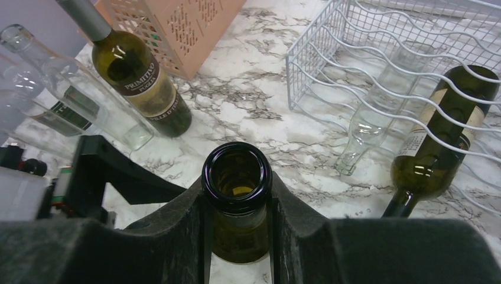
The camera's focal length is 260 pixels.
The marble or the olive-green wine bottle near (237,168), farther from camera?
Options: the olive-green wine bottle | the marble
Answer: the marble
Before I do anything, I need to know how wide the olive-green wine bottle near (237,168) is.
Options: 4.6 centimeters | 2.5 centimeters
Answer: 2.5 centimeters
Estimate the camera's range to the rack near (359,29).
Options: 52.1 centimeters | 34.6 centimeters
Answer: 52.1 centimeters
